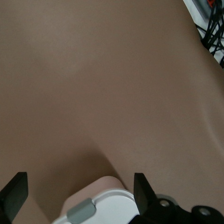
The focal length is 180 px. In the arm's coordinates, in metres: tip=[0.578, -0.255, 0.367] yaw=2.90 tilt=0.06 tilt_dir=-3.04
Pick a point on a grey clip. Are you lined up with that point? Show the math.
Grey clip: at (81, 210)
Where the gripper would land: (82, 126)
Error right in the image ≈ -0.004 m
Error up in the image ≈ -0.162 m
Image right, in the arm's axes = (cos(yaw), sin(yaw)) = (cos(2.90), sin(2.90)) = (-0.971, 0.239)
Image up, in the arm's axes = (-sin(yaw), cos(yaw)) = (-0.239, -0.971)
Move = error right · image right + error up · image up = -0.004 · (-0.971, 0.239) + (-0.162) · (-0.239, -0.971) = (0.043, 0.156) m
Target = tip + move = (0.578, -0.255) + (0.043, 0.156) = (0.621, -0.099) m
Distance to move = √(0.043² + 0.156²) = 0.162 m
Lined up (within 0.02 m)? 0.162 ≥ 0.02, so no
